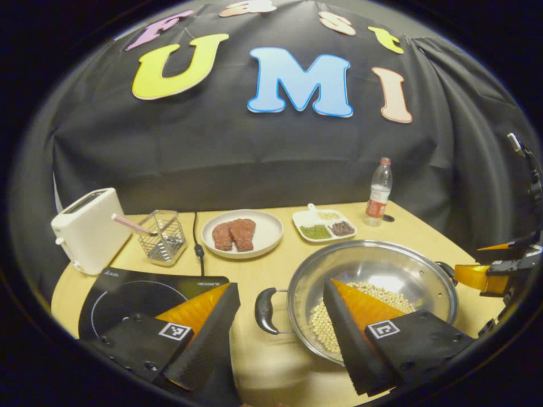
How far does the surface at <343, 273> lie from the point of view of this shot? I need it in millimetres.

293 mm.

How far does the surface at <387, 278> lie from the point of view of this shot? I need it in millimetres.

269 mm.

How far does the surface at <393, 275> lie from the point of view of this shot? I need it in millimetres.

267 mm.

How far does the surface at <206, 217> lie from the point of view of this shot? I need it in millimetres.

601 mm.

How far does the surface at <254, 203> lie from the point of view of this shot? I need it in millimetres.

666 mm.

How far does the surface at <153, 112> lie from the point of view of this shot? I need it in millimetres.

434 mm.

